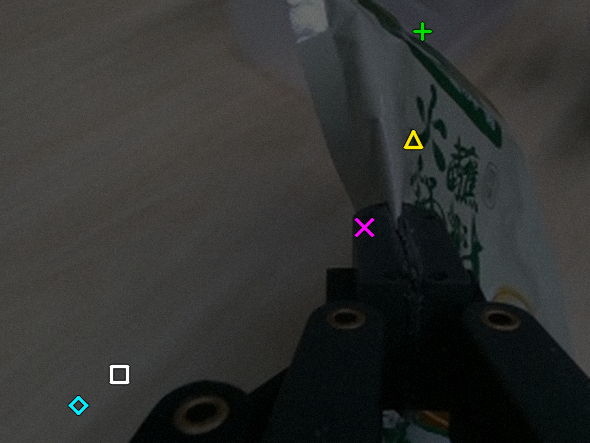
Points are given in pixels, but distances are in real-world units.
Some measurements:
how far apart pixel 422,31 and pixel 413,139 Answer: 172 mm
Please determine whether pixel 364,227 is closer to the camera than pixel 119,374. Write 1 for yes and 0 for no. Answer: 1
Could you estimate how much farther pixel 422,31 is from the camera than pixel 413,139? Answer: 141 mm
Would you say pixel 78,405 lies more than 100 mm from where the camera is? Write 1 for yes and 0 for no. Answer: 1
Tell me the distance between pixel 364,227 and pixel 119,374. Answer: 144 mm
